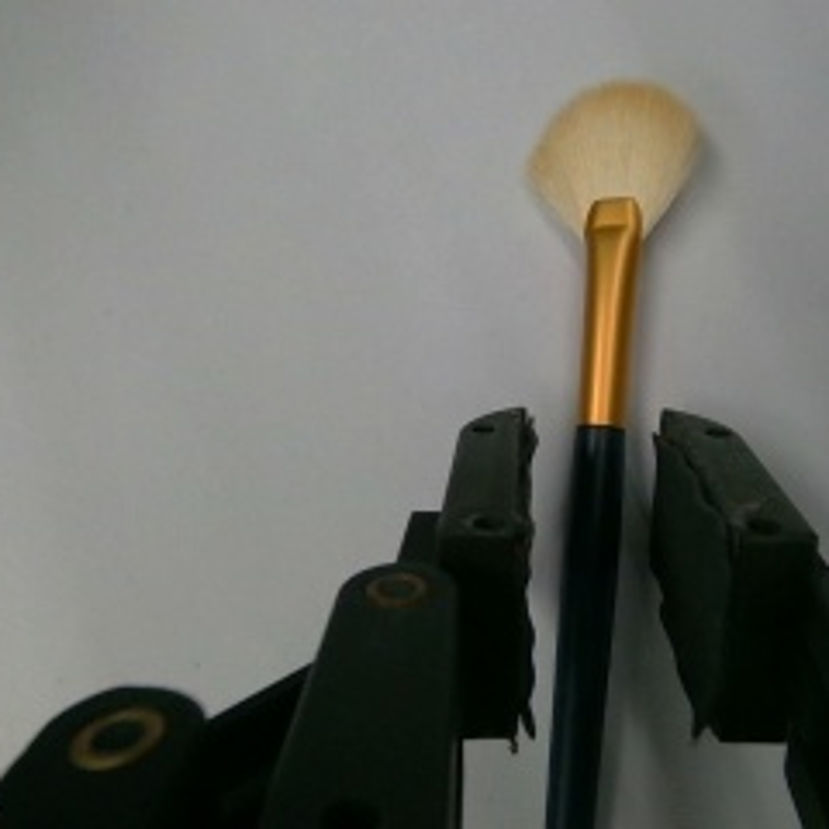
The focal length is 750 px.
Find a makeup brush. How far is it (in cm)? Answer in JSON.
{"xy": [616, 146], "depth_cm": 11.3}
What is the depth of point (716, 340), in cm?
11.5
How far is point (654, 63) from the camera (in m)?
0.125
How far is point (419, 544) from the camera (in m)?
0.082
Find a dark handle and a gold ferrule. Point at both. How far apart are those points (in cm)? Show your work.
Dark handle: at (592, 544), depth: about 10.6 cm
Gold ferrule: at (613, 229), depth: about 11.1 cm
Offset in the image plane: about 4.6 cm
Depth offset = 11.1 - 10.6 = 0.5 cm
Total distance = sqrt(offset in the image plane^2 + depth offset^2) = sqrt(4.6^2 + 0.5^2) = 4.6 cm
